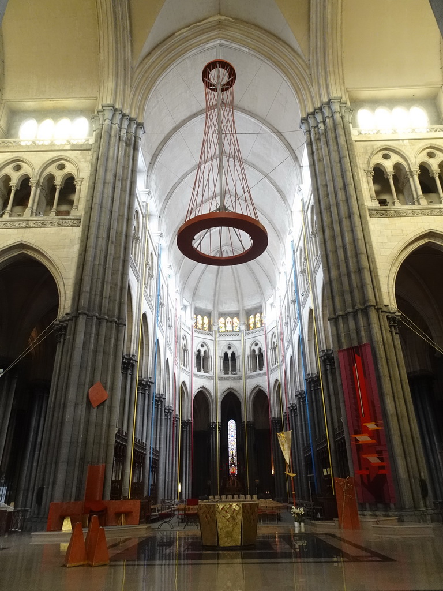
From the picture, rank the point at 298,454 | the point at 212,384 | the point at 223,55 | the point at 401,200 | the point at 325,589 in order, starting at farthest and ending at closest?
the point at 212,384, the point at 298,454, the point at 223,55, the point at 401,200, the point at 325,589

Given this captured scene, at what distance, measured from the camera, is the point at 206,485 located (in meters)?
37.1

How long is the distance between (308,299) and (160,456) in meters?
13.1

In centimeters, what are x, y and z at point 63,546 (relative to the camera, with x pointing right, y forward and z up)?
(-330, 932, -523)

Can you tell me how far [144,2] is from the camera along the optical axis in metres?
20.2

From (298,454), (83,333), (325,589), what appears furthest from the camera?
(298,454)

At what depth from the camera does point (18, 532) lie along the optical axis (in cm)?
1393

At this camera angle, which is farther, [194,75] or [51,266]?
[194,75]

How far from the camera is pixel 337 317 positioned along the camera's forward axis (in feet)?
51.8

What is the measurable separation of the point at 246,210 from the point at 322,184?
54.1 ft

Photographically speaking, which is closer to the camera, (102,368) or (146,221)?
(102,368)

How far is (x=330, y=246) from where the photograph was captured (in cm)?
1692

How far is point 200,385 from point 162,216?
1579 cm

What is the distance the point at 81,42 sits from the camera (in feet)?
66.3

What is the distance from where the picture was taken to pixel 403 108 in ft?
68.2

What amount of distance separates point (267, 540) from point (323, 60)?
64.0 ft

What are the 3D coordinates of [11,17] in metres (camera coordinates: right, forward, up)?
(-9.12, 19.45, 12.08)

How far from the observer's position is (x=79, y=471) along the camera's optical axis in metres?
13.5

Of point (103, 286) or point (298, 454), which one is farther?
point (298, 454)

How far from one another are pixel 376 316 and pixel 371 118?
34.6 ft

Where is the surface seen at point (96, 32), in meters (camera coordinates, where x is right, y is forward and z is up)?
(-5.65, 20.16, 11.84)

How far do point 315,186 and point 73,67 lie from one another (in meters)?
12.3

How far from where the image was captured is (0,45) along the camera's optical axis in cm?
1980
